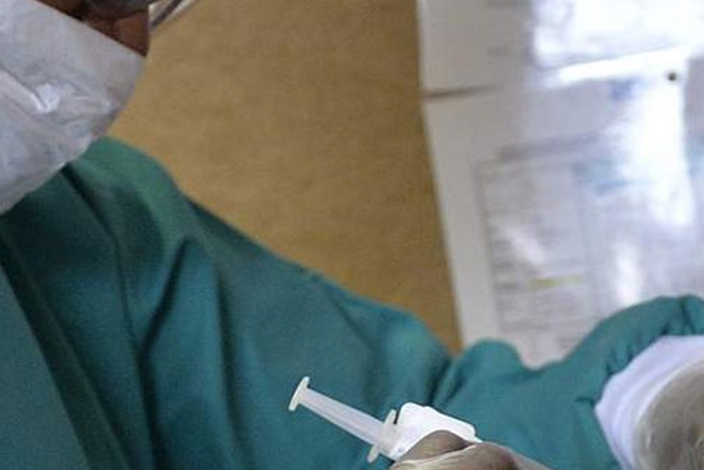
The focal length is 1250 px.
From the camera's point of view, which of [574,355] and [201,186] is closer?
[574,355]

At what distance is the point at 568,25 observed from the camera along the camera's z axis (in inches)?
53.4

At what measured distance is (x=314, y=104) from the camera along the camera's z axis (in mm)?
1365

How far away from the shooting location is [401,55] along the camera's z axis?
137 cm

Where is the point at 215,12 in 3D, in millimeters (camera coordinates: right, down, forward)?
(-147, -239, 1338)

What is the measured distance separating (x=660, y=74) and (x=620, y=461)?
546mm

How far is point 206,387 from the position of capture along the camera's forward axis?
969 mm

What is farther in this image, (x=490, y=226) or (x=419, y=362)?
(x=490, y=226)

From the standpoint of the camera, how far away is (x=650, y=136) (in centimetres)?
136

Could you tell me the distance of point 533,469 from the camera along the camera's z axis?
2.27 feet

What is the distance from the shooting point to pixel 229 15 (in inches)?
52.8

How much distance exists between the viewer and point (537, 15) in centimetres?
135

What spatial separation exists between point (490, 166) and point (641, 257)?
0.19m

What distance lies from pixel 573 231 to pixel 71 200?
1.94 feet

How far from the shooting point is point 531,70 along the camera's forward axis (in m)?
1.36

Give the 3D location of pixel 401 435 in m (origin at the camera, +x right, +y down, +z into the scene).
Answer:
(0.03, 0.11, 0.72)

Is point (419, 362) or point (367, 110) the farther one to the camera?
point (367, 110)

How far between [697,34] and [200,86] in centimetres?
53

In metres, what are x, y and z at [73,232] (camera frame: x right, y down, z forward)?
(-0.22, 0.00, 0.98)

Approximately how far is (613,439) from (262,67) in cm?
60

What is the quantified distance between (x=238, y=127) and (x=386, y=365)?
423 mm
